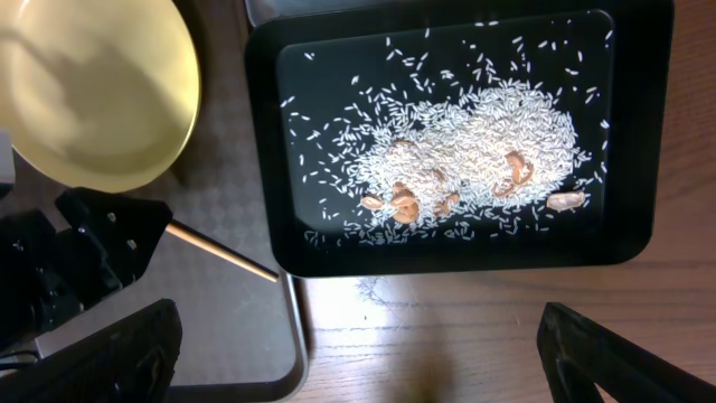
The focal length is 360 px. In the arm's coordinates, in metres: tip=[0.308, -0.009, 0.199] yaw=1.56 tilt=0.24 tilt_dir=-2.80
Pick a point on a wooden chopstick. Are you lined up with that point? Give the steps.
Wooden chopstick: at (190, 235)
Going straight down, the gripper lands at: (377, 192)
Offset right in the picture ≈ -0.166 m
Offset up in the picture ≈ -0.044 m
Picture right, in the arm's axes = (cos(yaw), sin(yaw)) = (cos(1.56), sin(1.56)) = (0.011, 1.000)
Picture up, in the arm's axes = (-sin(yaw), cos(yaw)) = (-1.000, 0.011)
Move = offset right × picture right + offset up × picture up = -0.166 × (0.011, 1.000) + (-0.044) × (-1.000, 0.011) = (0.042, -0.166) m
Target = tip + move = (0.308, -0.009) + (0.042, -0.166) = (0.350, -0.175) m
Distance to move = √(0.042² + (-0.166)²) = 0.171 m
Lined up (within 0.02 m)? 0.171 ≥ 0.02, so no
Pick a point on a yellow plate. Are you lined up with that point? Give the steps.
Yellow plate: at (101, 90)
Going straight down, the gripper lands at: (377, 192)
Offset right in the picture ≈ -0.233 m
Offset up in the picture ≈ 0.081 m
Picture right, in the arm's axes = (cos(yaw), sin(yaw)) = (cos(1.56), sin(1.56)) = (0.011, 1.000)
Picture up, in the arm's axes = (-sin(yaw), cos(yaw)) = (-1.000, 0.011)
Move = offset right × picture right + offset up × picture up = -0.233 × (0.011, 1.000) + 0.081 × (-1.000, 0.011) = (-0.084, -0.232) m
Target = tip + move = (0.308, -0.009) + (-0.084, -0.232) = (0.224, -0.241) m
Distance to move = √((-0.084)² + (-0.232)²) = 0.247 m
Lined up (within 0.02 m)? 0.247 ≥ 0.02, so no
